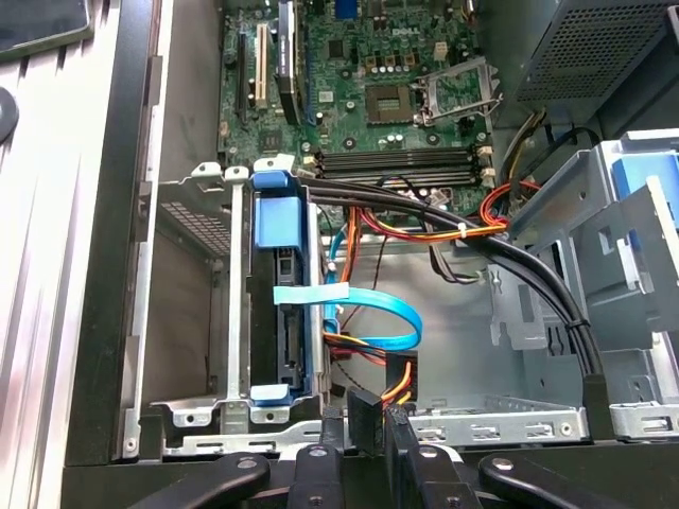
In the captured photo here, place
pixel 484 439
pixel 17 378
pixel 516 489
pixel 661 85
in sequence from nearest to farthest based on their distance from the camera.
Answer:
pixel 516 489 → pixel 484 439 → pixel 661 85 → pixel 17 378

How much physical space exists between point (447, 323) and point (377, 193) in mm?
131

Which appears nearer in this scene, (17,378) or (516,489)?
(516,489)

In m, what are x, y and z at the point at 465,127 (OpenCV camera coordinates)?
(0.113, -0.118, 0.377)

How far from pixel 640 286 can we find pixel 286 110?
270mm

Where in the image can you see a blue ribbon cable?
(384,301)

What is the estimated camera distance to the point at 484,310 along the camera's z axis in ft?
1.156

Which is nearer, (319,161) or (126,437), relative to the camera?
(126,437)

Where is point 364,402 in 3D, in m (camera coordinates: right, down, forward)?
(0.009, 0.055, 0.160)

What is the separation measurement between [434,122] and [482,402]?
0.796 ft

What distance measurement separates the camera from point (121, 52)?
0.224m

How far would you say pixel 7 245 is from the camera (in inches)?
15.19

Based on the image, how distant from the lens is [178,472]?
16.8 centimetres

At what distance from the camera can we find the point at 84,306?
0.187 meters

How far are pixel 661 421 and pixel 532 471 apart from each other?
11.2 cm

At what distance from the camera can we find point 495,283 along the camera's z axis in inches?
11.76

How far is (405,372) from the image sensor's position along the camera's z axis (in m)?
0.194

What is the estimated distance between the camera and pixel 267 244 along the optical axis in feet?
0.685
